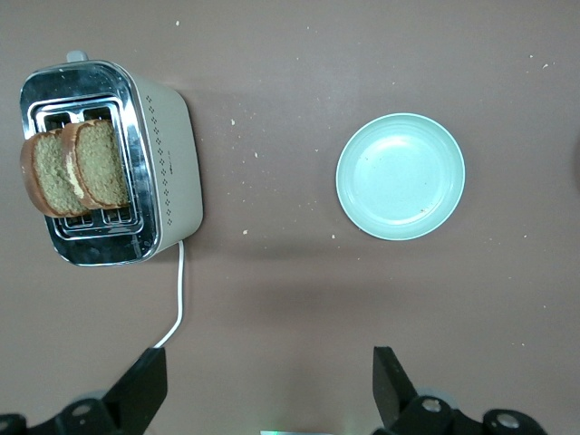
Operator: Does dragging the toaster leftward take it away from the middle of the image?
Robot: yes
Operator: To drag the toaster toward the centre of the photo, which way should it be pulled, left or right?
Robot: right
